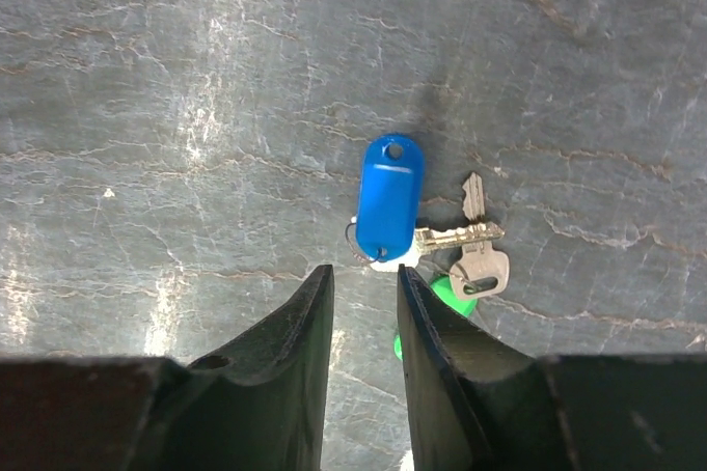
If the robot shifts sideways to the camera's right, does it go away from or toward the small silver key at (481, 266)?
Toward
Of the gripper's right or left sides in the wrist camera view, which one has the small silver key at (481, 266)?
Right
